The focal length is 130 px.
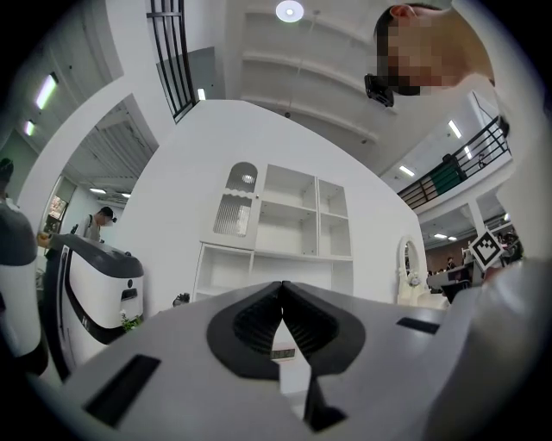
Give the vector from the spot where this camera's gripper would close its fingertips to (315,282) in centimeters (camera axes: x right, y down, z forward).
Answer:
(28.9, 44.9, 86.3)

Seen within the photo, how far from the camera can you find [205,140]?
50.14 inches

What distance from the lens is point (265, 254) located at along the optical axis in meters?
0.789

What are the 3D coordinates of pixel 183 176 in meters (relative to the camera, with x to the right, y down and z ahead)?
(-0.931, -0.433, 1.071)

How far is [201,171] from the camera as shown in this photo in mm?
1114

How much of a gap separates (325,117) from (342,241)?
4.887m

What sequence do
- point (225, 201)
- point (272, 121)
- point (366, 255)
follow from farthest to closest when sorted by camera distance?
point (272, 121) → point (366, 255) → point (225, 201)

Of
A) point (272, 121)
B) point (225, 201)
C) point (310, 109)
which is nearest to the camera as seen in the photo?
point (225, 201)

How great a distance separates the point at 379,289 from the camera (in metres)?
1.026

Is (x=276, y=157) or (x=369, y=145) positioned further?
(x=369, y=145)

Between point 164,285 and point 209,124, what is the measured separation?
6.289 ft

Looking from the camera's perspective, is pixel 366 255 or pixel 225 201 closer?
pixel 225 201

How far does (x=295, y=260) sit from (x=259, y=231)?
0.368m

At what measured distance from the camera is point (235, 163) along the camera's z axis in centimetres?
84.6

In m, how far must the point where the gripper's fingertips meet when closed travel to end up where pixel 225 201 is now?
0.723

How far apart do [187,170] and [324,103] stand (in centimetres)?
490.2

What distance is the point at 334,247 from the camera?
41.38 inches

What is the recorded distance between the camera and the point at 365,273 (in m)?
1.054

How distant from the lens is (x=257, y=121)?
155.5 cm

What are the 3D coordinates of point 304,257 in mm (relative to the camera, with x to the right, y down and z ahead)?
(160, 238, 792)

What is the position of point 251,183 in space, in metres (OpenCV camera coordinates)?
(-0.176, -0.238, 0.819)

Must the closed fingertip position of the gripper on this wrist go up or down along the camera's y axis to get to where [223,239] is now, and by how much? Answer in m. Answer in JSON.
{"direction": "down", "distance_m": 0.052}

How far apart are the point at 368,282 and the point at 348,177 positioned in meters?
1.227

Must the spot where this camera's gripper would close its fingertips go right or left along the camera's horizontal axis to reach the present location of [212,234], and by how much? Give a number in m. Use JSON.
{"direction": "left", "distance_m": 0.363}

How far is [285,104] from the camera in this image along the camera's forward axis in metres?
3.535

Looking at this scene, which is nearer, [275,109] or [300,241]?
[300,241]

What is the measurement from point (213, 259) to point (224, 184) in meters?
0.524
